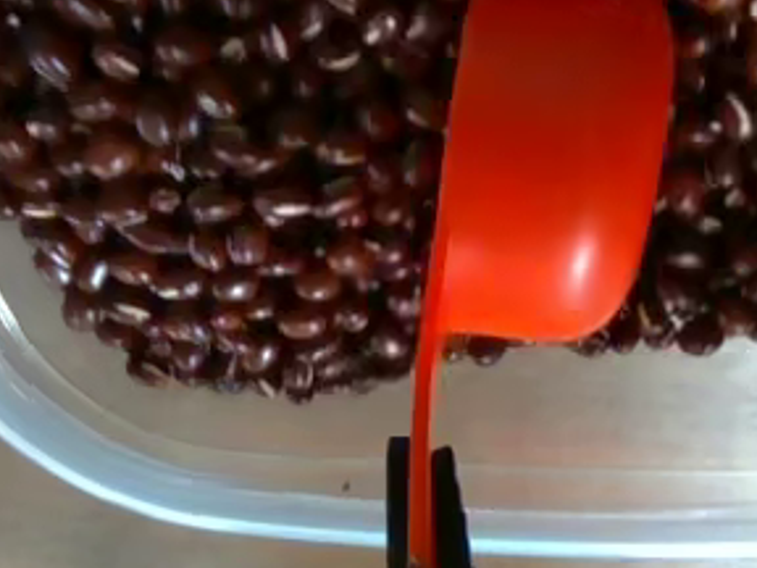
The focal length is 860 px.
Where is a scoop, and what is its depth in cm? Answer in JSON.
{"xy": [566, 53], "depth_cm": 9.8}
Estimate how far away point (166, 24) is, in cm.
10.3
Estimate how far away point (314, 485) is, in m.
0.256
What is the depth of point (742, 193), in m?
0.127
